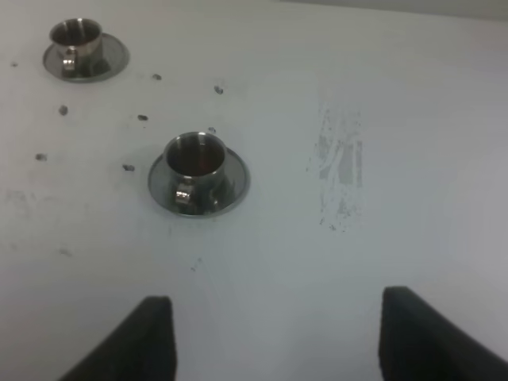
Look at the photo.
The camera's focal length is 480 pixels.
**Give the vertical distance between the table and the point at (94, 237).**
about 0.0 cm

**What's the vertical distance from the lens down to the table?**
about 35.6 cm

